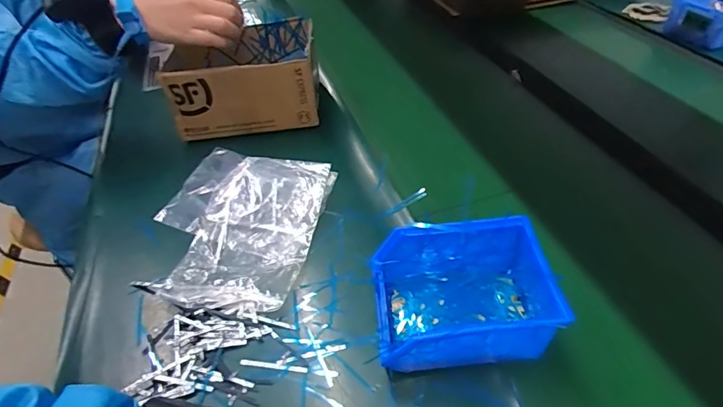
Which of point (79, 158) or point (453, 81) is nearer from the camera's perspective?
point (79, 158)

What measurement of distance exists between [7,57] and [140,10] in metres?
0.165

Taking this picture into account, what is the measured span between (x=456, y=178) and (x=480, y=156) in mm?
59

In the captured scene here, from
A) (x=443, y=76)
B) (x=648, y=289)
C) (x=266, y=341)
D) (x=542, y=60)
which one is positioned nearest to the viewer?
(x=266, y=341)

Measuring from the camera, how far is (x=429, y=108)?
0.861m

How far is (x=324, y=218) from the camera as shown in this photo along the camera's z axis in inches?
19.30

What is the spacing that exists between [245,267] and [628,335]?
20.51 inches

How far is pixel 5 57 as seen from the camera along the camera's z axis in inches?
20.86

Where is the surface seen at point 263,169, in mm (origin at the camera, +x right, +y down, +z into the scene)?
(-114, -39, 507)

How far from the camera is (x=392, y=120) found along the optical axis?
0.853 m

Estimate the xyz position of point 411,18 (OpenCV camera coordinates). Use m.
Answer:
(0.132, -0.485, 1.133)

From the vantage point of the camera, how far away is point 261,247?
0.467 meters

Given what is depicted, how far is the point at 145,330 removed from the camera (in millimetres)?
409

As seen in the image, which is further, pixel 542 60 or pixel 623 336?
pixel 542 60

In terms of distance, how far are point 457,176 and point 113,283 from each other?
561 mm

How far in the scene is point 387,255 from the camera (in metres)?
0.390

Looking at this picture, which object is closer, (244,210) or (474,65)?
(244,210)

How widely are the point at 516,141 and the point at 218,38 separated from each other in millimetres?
493

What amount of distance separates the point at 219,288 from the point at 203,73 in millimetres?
295

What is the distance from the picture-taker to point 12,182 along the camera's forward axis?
32.38 inches

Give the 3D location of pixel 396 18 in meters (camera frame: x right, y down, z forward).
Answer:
(0.095, -0.494, 1.156)

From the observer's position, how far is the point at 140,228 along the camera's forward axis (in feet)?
1.701

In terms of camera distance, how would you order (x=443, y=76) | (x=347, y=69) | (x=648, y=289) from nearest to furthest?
(x=648, y=289) < (x=347, y=69) < (x=443, y=76)
